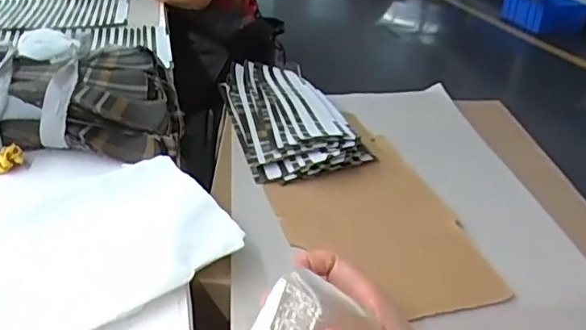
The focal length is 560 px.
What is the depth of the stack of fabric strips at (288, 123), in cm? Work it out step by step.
Endpoints: (246, 61), (292, 181)
True size ≈ 18.5 cm
Size in the image = √((292 - 246)² + (181 - 61)²) = 129 px
Distance from the camera = focal length · true size / size in the image = 560 · 18.5 / 129 = 80.3 cm
